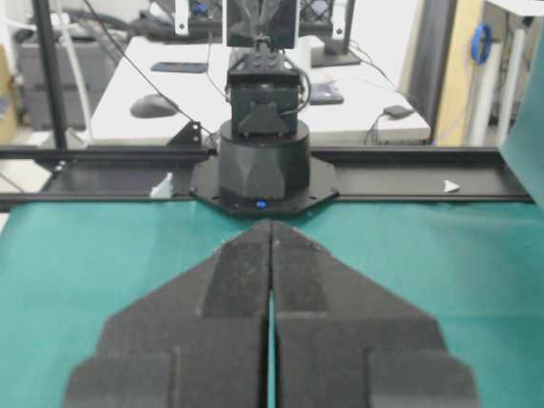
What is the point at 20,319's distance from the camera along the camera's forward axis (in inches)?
23.33

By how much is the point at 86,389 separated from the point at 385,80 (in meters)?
1.355

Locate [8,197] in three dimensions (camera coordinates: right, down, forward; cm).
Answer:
(-34.6, -0.9, 80.6)

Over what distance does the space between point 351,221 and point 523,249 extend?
206 mm

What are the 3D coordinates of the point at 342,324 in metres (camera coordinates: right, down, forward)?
(0.011, 0.018, 0.093)

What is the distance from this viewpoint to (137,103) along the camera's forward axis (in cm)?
114.6

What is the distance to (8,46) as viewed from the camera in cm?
297.8

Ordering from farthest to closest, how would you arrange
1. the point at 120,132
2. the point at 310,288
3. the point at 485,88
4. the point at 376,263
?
1. the point at 485,88
2. the point at 120,132
3. the point at 376,263
4. the point at 310,288

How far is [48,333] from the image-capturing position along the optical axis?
57.4 cm

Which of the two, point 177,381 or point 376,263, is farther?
point 376,263

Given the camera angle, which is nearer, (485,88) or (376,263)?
(376,263)

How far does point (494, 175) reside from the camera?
0.900 metres

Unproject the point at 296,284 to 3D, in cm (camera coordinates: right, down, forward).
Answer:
(0.4, 1.5, 11.1)

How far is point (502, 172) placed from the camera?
91.0cm

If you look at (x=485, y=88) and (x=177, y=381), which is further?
(x=485, y=88)

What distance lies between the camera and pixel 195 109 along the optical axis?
115.0 cm

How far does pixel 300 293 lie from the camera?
0.350 feet

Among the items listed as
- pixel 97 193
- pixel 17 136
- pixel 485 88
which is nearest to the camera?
pixel 97 193

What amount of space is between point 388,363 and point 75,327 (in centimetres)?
55.0

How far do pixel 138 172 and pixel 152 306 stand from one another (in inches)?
32.06

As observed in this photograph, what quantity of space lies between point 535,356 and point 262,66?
0.430m

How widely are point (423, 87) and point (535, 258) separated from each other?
1.315m

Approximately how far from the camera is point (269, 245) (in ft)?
0.442
